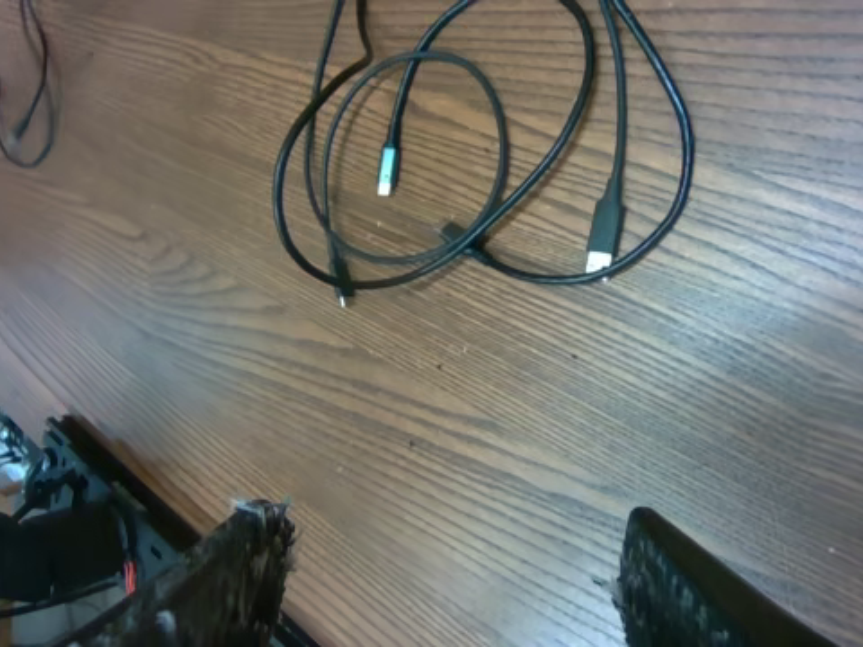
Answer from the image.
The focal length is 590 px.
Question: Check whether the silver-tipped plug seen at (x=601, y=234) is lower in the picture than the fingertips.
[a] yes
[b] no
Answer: b

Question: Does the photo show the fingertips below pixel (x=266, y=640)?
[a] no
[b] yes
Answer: a

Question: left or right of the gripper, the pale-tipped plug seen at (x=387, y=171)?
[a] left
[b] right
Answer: a

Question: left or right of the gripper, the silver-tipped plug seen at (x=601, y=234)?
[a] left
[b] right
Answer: b

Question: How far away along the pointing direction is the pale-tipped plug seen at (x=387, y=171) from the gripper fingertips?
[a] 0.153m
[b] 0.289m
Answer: b

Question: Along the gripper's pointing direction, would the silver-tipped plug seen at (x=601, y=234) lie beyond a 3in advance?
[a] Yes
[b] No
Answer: a

